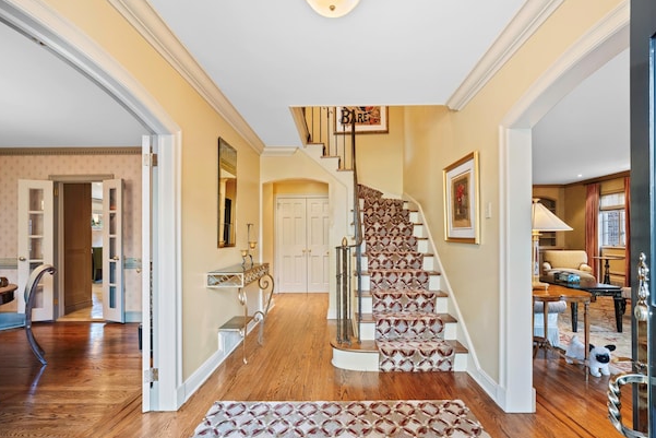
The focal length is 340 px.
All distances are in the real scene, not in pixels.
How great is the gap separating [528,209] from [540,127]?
8.49 ft

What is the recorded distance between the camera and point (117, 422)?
2252 mm

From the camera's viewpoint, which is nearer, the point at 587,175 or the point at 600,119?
the point at 600,119

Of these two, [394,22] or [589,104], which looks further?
[589,104]

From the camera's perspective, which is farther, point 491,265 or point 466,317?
point 466,317

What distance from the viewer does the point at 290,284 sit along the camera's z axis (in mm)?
6997

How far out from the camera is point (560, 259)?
7872mm

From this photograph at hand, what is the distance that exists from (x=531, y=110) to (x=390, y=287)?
244 cm

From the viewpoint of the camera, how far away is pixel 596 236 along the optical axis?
8534 mm

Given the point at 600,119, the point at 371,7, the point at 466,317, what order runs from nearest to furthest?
the point at 371,7
the point at 466,317
the point at 600,119

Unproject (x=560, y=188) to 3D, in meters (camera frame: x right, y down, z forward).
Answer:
(6.48, -0.86, 9.60)

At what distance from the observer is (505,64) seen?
2.39 metres

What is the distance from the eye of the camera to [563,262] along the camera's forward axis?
25.8 feet

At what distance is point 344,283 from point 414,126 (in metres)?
2.84

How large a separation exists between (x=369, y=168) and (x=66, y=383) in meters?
5.02

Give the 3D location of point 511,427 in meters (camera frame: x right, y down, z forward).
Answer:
(1.18, 1.35, 2.23)

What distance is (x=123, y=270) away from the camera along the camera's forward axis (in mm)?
4941

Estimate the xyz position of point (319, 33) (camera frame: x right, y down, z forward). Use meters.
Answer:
(-0.06, -1.15, 2.08)

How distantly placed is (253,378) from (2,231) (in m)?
4.76

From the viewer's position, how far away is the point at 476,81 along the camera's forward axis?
2713 mm

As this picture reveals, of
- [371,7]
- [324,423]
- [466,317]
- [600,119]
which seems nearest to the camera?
[371,7]

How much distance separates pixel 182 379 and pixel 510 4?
3249 mm

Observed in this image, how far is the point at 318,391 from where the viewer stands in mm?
2702
